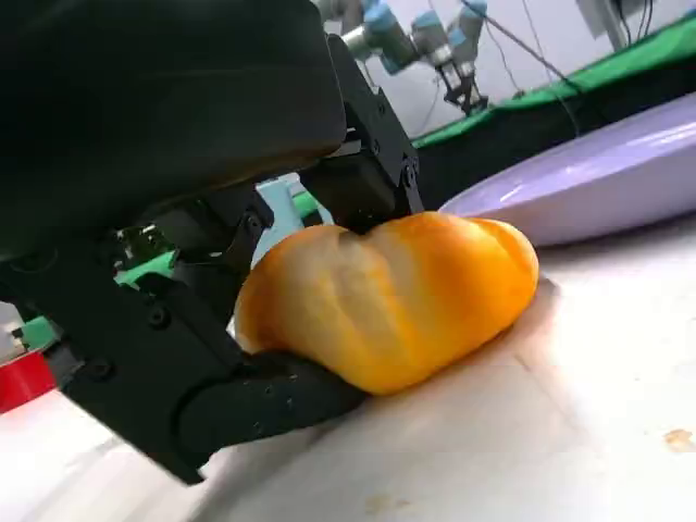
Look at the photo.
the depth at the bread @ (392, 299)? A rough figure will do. 110 millimetres.
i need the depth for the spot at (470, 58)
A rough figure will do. 1267 millimetres.
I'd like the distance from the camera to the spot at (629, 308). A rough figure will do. 113 millimetres.
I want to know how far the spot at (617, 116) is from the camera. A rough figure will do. 743 millimetres.
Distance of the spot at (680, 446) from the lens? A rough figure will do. 66 millimetres.
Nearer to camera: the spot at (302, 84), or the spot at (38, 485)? The spot at (302, 84).
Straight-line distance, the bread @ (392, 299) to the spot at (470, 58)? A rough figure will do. 1356 millimetres.
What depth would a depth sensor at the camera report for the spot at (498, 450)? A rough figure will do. 83 millimetres.
